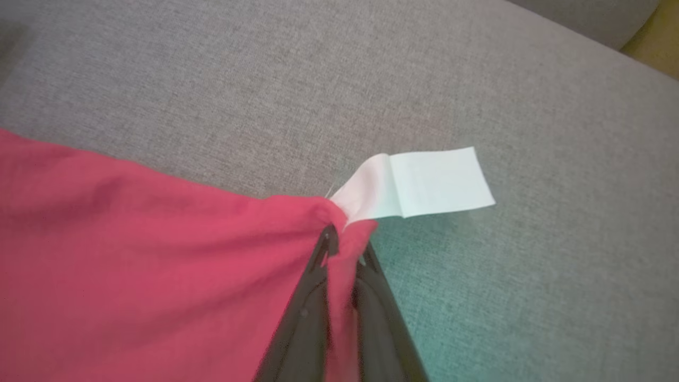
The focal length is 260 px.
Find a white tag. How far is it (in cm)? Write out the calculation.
Location: (406, 184)
Endpoints: (407, 153), (414, 215)
Size in the image = √((414 - 407)² + (215 - 153)²) = 62 px
Physical size ≈ 2.5 cm
Distance from the camera = focal length × physical size / size in the image = 260 × 2.5 / 62 = 10.5 cm
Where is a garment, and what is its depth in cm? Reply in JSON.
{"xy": [154, 261], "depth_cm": 10.4}
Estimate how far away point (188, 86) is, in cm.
12.5
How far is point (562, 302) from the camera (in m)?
0.118
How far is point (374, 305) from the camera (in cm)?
6.8
